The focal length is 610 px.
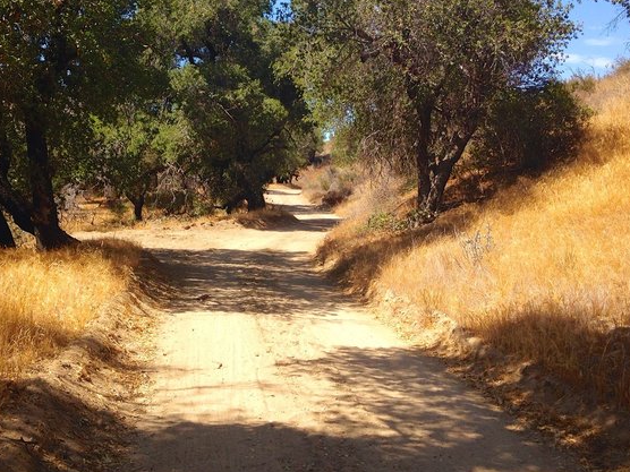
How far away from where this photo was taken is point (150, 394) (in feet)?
21.1

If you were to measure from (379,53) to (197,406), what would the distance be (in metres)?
11.5

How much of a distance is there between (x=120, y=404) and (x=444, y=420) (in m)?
3.15

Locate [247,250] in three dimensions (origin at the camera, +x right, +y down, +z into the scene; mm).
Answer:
(-2310, 498, 20706)

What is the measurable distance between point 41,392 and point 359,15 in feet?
39.5

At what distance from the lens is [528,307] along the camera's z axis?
7.70m

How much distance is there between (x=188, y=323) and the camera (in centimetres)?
965

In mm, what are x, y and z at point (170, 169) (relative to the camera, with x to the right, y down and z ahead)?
(-6929, -3205, 28780)

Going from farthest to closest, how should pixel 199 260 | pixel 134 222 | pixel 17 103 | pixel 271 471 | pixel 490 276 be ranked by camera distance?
1. pixel 134 222
2. pixel 199 260
3. pixel 17 103
4. pixel 490 276
5. pixel 271 471

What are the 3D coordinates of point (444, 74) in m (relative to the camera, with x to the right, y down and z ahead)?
(3.04, -3.83, 14.67)

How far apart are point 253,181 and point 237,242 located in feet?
30.1

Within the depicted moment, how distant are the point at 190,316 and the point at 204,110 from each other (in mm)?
18235

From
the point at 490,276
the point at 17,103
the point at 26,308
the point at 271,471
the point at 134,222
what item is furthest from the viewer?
the point at 134,222

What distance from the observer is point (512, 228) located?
1230cm

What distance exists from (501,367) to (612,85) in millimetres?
18014

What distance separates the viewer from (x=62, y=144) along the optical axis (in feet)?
43.5

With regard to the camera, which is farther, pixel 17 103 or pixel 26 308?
pixel 17 103

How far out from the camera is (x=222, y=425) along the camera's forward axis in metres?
5.51

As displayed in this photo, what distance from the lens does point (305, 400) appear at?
6.16 m

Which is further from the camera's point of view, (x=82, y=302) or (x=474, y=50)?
(x=474, y=50)

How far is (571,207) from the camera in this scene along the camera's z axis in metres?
12.1

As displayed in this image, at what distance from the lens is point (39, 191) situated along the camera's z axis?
13.2m
